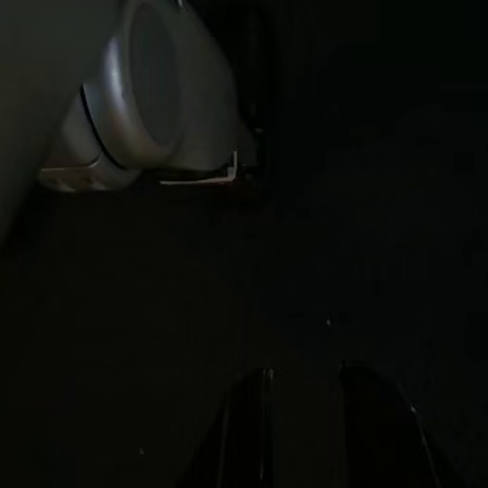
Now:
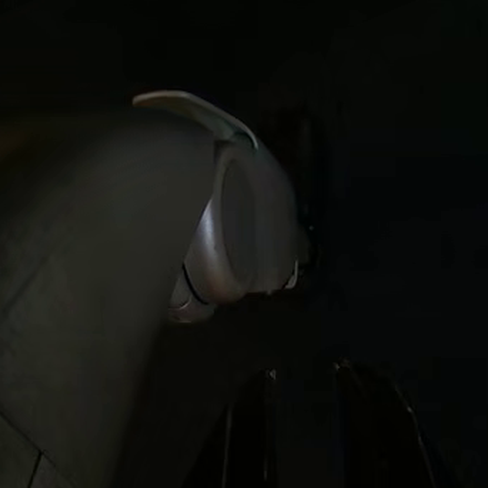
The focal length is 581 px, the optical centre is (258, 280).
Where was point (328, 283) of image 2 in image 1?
[279, 189]
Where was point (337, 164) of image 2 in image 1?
[287, 63]
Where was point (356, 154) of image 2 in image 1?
[306, 52]
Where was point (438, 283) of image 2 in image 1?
[390, 188]
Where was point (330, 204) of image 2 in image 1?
[280, 107]
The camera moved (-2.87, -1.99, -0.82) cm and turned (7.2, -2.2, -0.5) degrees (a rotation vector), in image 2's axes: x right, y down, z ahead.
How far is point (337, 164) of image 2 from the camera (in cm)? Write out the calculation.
Same point in image 1: (287, 63)
Lens distortion: small
Corrected for the turn = (287, 63) rotated by (-7.2, 2.2, 0.5) degrees = (309, 143)
Parallax in x = 309 - 337 = -28 px
Pixels from centre = 309 - 258 = 51 px
Depth = (focal length * move right - pixels from centre * move ahead) / parallax = (581 * (-2.87) - 51 * (-0.82)) / (-28) = (-1667.47 - (-41.82)) / (-28) = -1625.65 / (-28) = 58.1 cm
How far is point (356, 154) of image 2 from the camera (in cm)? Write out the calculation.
Same point in image 1: (306, 52)
Lens distortion: small
Corrected for the turn = (306, 52) rotated by (-7.2, 2.2, 0.5) degrees = (328, 133)
Parallax in x = 328 - 356 = -28 px
Pixels from centre = 328 - 258 = 70 px
Depth = (focal length * move right - pixels from centre * move ahead) / parallax = (581 * (-2.87) - 70 * (-0.82)) / (-28) = (-1667.47 - (-57.4)) / (-28) = -1610.07 / (-28) = 57.5 cm
